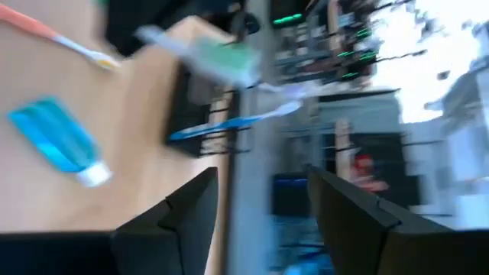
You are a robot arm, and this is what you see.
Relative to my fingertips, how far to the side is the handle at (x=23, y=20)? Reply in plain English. With respect to the gripper tips, the lateral displacement of the handle at (x=23, y=20) is 0.195 meters left.
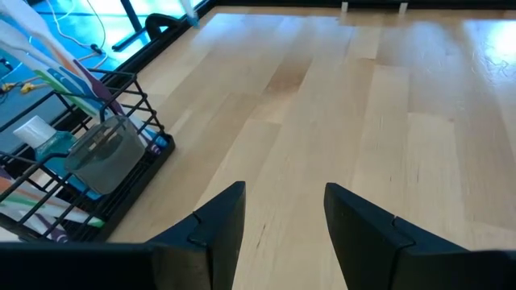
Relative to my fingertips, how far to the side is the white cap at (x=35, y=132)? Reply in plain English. With respect to the gripper tips, the lateral displacement of the white cap at (x=35, y=132) is 0.206 meters left.
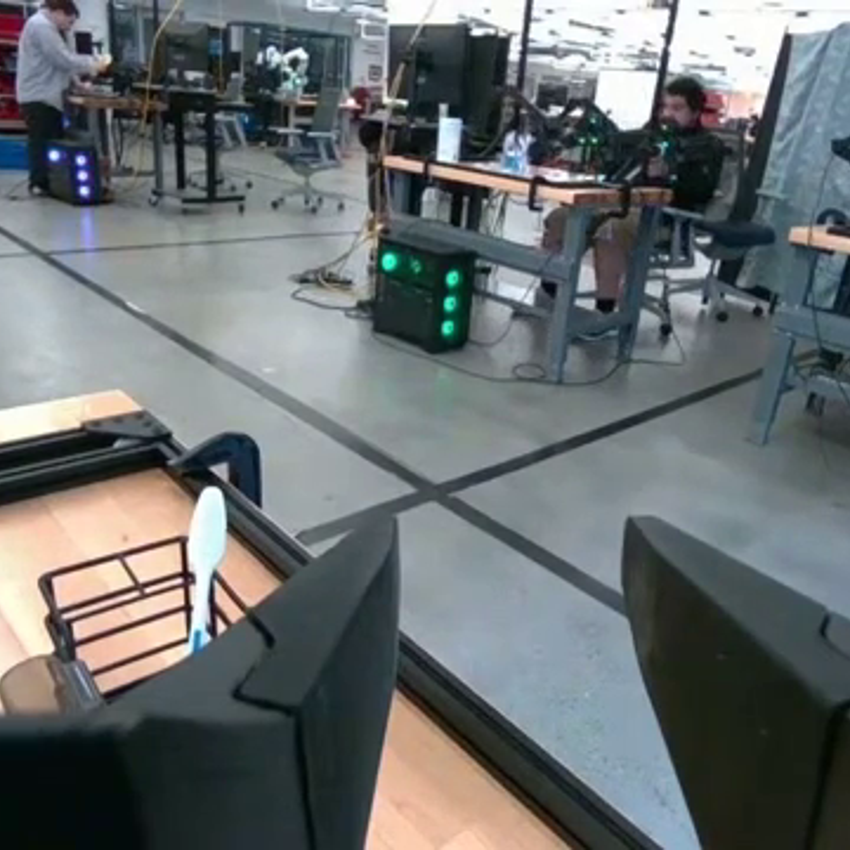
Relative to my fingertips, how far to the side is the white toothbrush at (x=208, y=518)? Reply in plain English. With respect to the gripper tips, the lateral displacement of the white toothbrush at (x=208, y=518) is 0.105 meters left.
